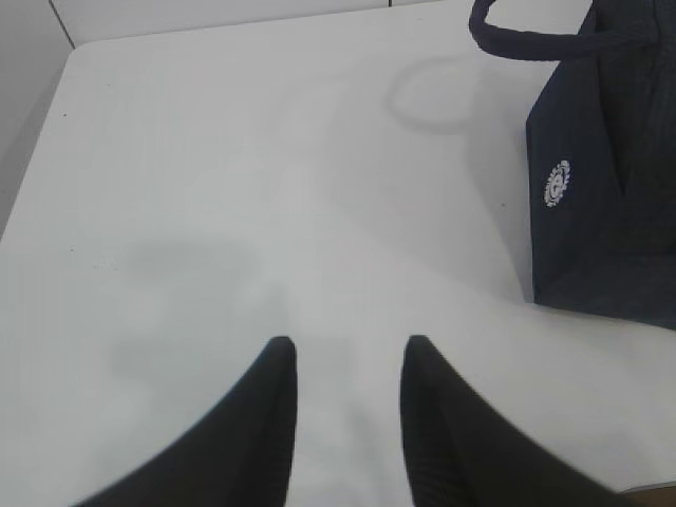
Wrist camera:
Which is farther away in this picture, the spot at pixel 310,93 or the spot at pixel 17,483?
spot at pixel 310,93
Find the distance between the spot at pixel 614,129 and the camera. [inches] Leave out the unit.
11.7
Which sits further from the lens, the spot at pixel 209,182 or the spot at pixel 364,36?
spot at pixel 364,36
